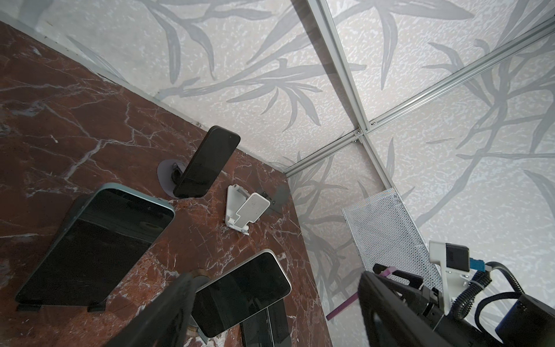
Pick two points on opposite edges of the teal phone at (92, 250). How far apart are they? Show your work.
Real size ≈ 14.9 cm
Edges: (51, 305), (138, 191)
Size in pixels = √((138 − 51)² + (305 − 191)²) = 143 px
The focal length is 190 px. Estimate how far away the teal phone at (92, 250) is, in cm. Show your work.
Depth = focal length × real size ÷ size in pixels = 190 × 14.9 ÷ 143 = 19.8 cm
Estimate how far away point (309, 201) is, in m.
0.868
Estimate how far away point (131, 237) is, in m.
0.200
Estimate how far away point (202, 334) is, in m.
0.284
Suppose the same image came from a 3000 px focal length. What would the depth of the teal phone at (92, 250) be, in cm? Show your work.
Depth = focal length × real size ÷ size in pixels = 3000 × 14.9 ÷ 143 = 312.6 cm
